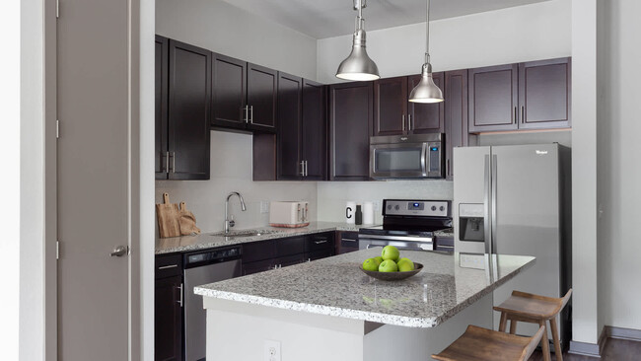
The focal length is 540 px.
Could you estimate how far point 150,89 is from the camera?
10.1 ft

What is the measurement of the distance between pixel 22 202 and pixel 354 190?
3.66 meters

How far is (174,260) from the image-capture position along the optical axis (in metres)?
3.36

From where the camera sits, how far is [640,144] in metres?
4.37

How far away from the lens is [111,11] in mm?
2854

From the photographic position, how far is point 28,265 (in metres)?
2.41

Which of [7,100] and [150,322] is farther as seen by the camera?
[150,322]

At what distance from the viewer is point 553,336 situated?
2.80 metres

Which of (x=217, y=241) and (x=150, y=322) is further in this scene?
(x=217, y=241)

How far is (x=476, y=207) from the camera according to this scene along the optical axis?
165 inches

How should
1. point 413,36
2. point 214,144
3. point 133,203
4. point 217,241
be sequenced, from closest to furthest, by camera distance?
point 133,203
point 217,241
point 214,144
point 413,36

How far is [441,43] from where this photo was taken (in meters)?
5.16

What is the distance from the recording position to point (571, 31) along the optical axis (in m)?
4.36

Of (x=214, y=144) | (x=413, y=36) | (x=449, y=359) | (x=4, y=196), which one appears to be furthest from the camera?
(x=413, y=36)

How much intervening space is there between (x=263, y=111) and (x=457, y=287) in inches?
113

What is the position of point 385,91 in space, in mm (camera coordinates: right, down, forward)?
(609, -842, 5094)

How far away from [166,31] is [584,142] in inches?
127

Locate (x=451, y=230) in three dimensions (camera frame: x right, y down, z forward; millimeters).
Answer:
(1123, 428, 4641)

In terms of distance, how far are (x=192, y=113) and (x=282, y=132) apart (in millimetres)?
1152

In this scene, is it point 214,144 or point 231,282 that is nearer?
point 231,282

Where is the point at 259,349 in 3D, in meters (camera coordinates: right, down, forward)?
(-0.23, 0.64, 2.04)

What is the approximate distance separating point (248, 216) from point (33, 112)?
2604 mm

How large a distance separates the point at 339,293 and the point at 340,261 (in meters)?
0.79
